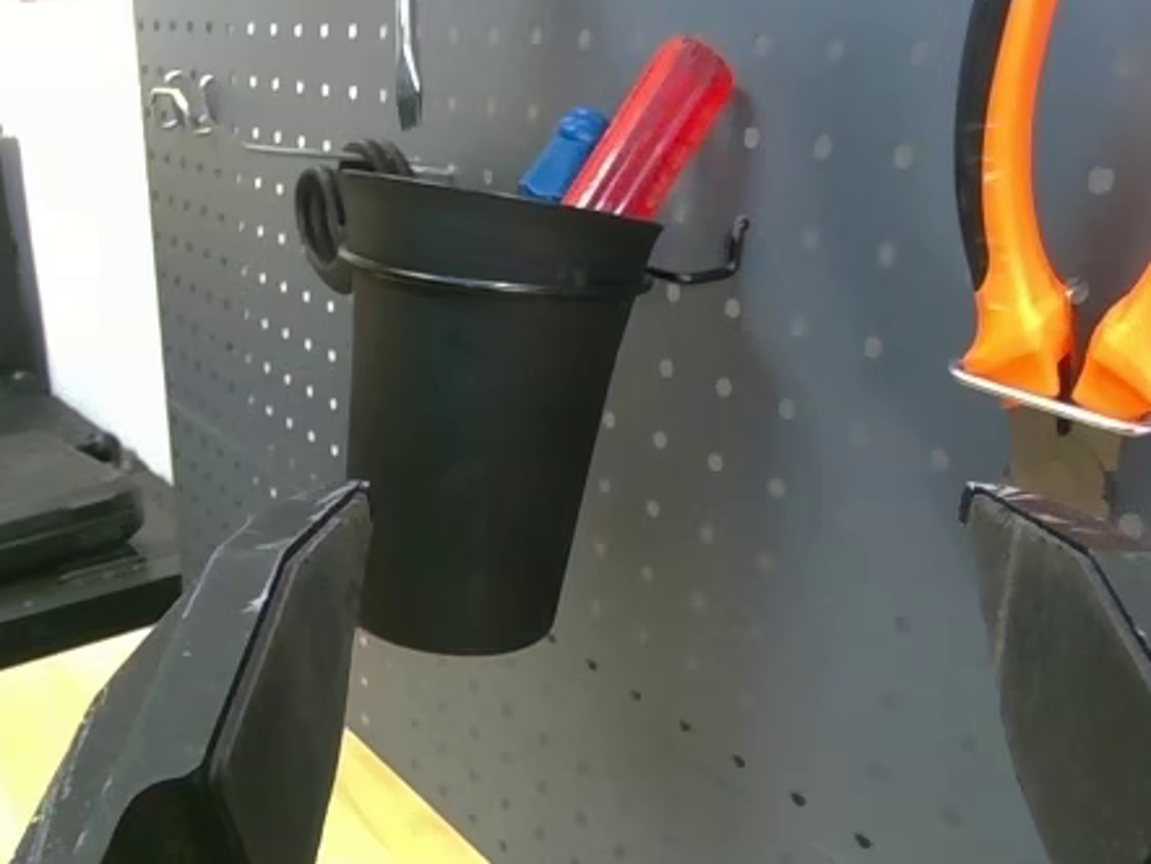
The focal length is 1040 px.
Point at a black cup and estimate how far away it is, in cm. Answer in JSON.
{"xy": [490, 297], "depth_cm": 24.5}
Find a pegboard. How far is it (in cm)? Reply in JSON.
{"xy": [759, 701], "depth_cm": 33.0}
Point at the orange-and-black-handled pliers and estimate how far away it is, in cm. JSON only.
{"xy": [1134, 381], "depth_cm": 20.0}
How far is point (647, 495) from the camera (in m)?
0.352
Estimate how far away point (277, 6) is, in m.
0.482
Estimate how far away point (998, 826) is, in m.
0.272
